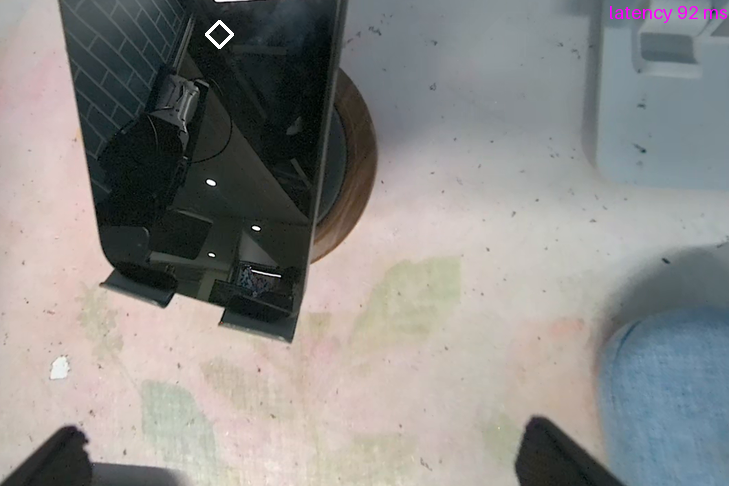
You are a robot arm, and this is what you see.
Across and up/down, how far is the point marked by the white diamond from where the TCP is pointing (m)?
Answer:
Left: 0.017m and up: 0.067m.
